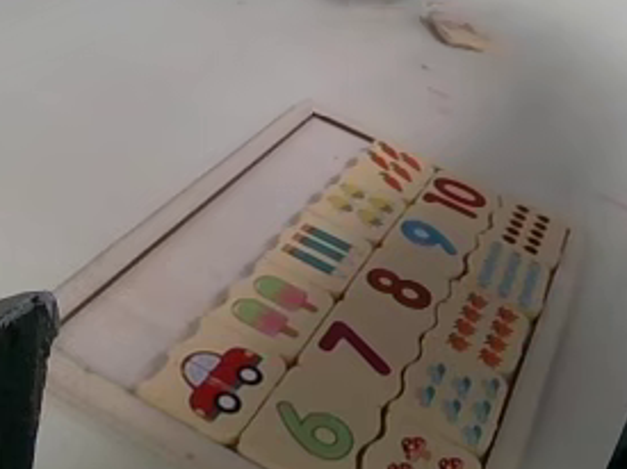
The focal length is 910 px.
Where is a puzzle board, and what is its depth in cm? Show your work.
Location: (329, 326)
Endpoints: (134, 232), (529, 430)
Size in pixels = √((529 - 134)² + (430 - 232)²) = 442 px
Actual size ≈ 12.8 cm
Distance = focal length × actual size / size in pixels = 910 × 12.8 / 442 = 26.4 cm
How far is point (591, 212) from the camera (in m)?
0.372
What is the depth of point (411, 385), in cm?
24.8
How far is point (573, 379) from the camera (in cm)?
27.7
